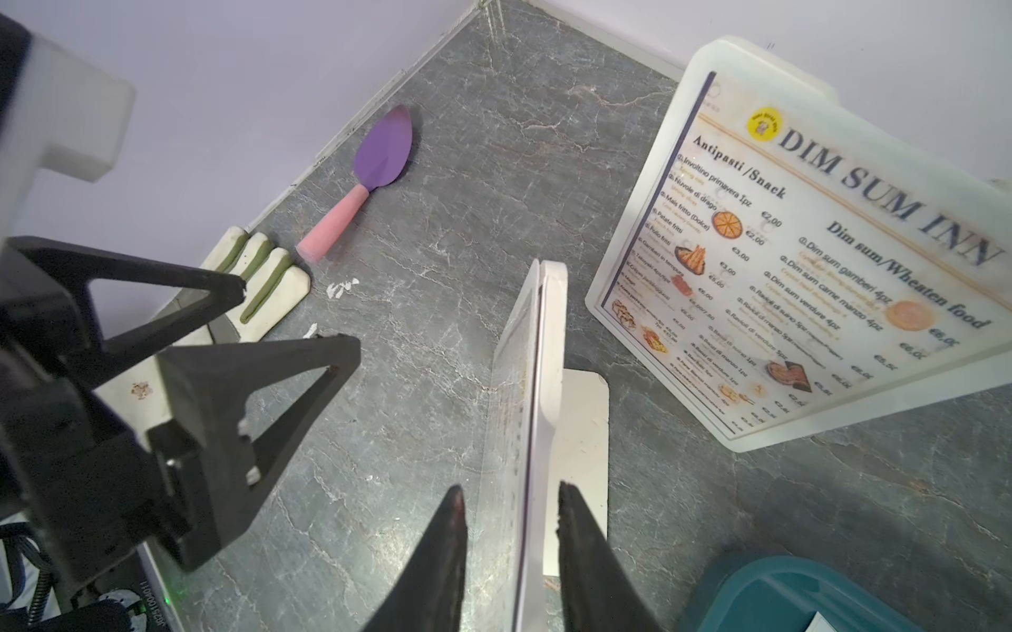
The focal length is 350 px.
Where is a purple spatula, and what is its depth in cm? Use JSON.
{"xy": [381, 159], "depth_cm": 43.0}
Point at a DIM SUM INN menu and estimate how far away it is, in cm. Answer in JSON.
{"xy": [803, 279], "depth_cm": 17.2}
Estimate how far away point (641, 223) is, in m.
0.232
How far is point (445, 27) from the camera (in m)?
0.512
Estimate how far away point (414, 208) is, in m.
0.409
